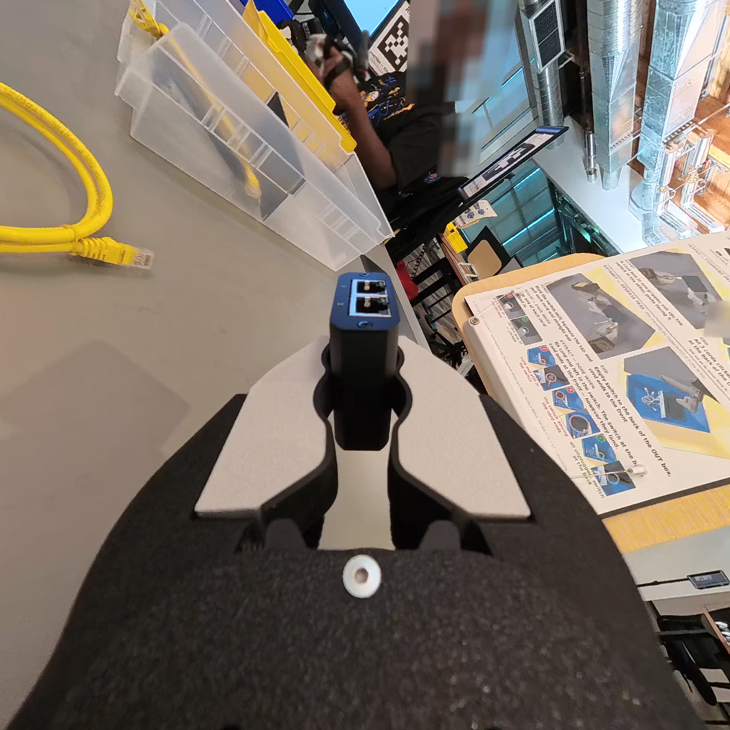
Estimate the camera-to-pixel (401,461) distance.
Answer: 7.3 centimeters.
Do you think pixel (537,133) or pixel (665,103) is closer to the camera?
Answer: Pixel (537,133).
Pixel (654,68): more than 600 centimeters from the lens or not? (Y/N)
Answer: N.
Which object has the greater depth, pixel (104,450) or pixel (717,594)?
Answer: Pixel (717,594).
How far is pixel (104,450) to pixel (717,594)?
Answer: 632.0 centimeters.
